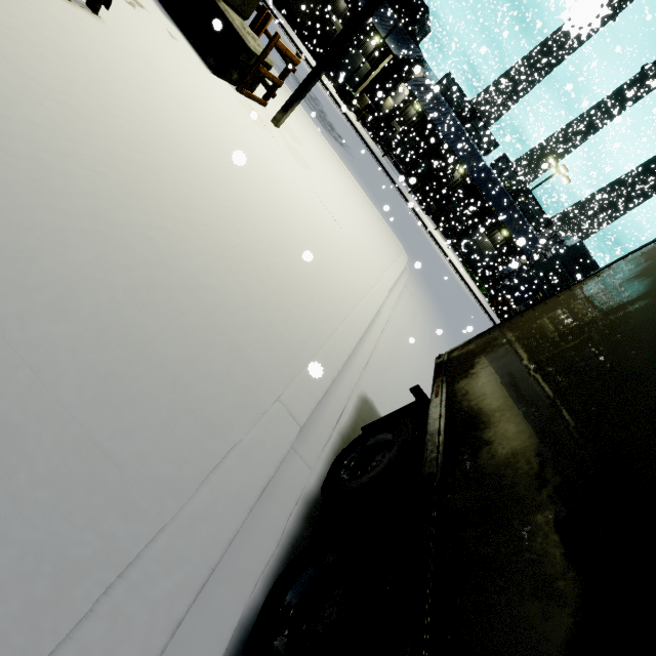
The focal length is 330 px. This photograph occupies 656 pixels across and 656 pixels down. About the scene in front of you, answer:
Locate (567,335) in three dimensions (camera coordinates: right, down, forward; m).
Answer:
(1.86, 0.06, 2.55)

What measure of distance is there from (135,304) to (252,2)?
25.6 ft

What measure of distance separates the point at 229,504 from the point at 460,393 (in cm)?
202

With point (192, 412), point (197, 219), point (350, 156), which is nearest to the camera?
point (192, 412)

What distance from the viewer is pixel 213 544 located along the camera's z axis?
1.79m

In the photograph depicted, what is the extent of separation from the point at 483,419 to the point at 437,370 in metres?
1.29

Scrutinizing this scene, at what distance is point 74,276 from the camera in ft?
6.69

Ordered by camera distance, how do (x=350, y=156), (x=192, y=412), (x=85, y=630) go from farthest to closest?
(x=350, y=156) > (x=192, y=412) > (x=85, y=630)

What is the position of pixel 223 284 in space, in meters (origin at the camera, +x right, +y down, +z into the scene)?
(-0.99, -0.41, 3.11)

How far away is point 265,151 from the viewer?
20.0 feet

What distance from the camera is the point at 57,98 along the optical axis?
274 cm

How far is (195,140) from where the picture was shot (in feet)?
13.7

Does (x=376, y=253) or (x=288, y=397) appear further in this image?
(x=376, y=253)

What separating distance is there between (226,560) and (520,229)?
1758 inches

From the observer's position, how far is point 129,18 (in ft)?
16.5

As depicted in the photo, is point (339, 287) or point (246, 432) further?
point (339, 287)

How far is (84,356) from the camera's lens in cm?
183

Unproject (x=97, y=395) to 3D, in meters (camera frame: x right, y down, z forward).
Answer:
(-1.26, 0.37, 1.79)

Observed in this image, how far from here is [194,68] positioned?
5559 millimetres

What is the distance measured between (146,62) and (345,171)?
7.88m

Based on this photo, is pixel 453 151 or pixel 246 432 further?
pixel 453 151

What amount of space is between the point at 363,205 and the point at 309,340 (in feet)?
26.2

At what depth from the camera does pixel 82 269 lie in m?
2.11
